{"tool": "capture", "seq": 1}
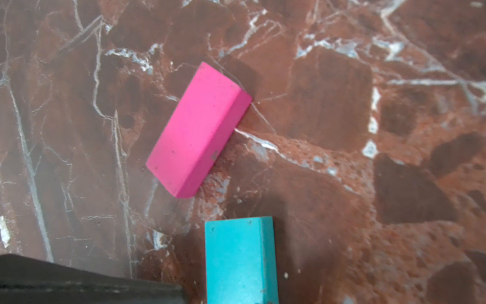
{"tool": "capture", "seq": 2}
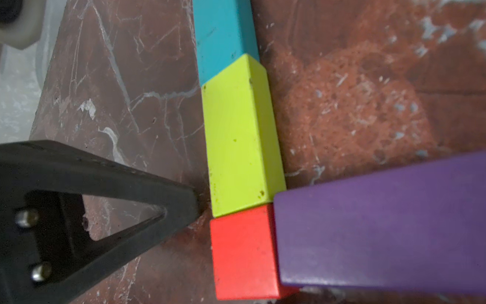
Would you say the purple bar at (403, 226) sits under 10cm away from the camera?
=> yes
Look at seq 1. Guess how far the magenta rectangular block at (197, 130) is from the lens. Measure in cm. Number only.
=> 12.6
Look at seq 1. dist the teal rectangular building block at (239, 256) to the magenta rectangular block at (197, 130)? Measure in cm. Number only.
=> 6.0
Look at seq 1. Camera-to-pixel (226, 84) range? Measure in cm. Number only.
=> 12.2
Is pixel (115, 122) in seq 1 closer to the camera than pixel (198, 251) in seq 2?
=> no
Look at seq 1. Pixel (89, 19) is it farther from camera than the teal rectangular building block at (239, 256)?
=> yes
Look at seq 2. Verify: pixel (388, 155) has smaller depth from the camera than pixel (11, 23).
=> yes
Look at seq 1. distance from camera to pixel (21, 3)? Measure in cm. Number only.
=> 28.8
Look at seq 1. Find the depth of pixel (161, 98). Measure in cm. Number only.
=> 16.4
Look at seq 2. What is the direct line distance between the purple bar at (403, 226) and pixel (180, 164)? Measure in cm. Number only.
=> 12.1
